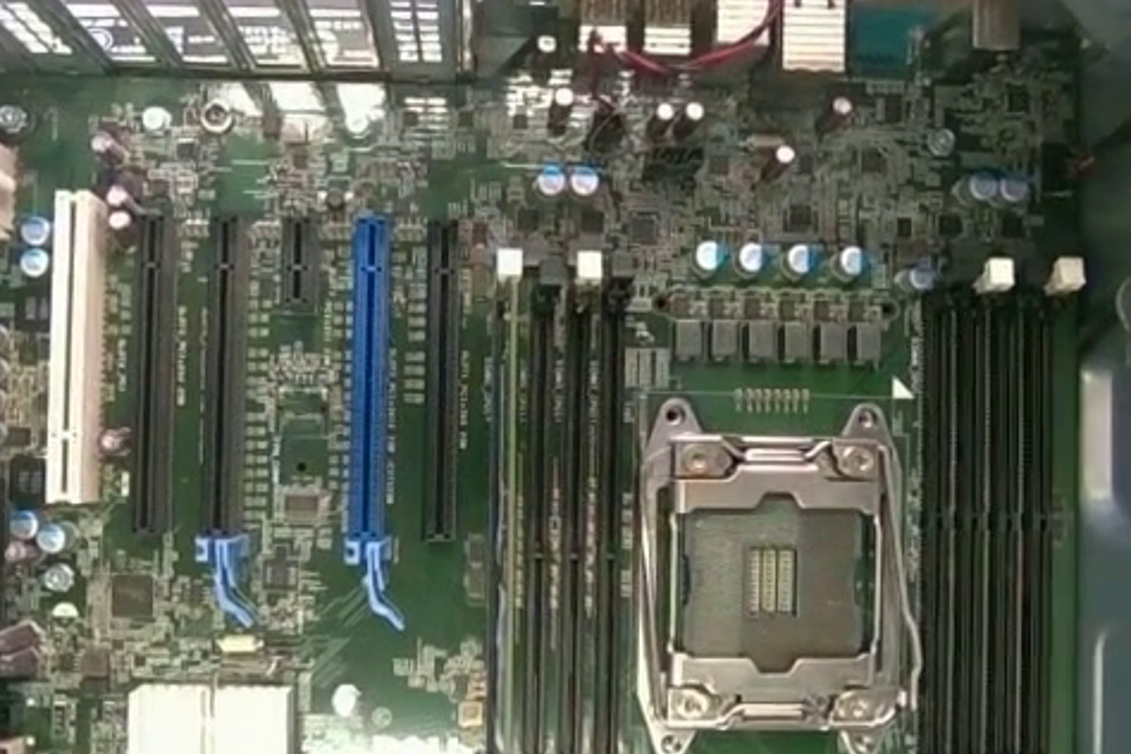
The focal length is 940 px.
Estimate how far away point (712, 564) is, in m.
0.270
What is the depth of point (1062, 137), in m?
0.280
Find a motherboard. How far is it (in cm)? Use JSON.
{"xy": [320, 452], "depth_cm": 27.2}
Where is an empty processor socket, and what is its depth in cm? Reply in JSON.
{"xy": [776, 571], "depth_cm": 27.1}
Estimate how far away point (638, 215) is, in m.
0.274
